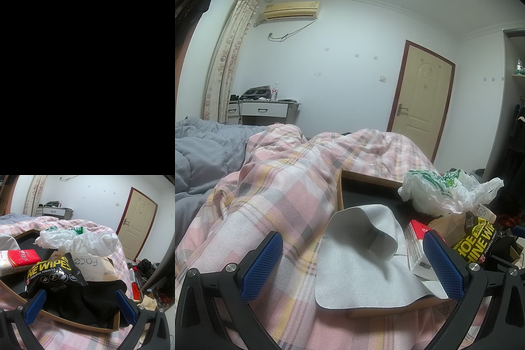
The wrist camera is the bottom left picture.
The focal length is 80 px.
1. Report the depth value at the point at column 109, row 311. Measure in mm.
Approximately 109 millimetres
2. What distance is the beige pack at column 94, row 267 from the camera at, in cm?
Approximately 15 centimetres
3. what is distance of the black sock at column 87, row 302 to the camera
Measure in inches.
Approximately 5 inches
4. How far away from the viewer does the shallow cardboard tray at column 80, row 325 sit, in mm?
Approximately 83 millimetres
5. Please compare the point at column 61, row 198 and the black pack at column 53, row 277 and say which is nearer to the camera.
The black pack at column 53, row 277
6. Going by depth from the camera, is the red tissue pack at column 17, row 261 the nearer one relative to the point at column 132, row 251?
Yes
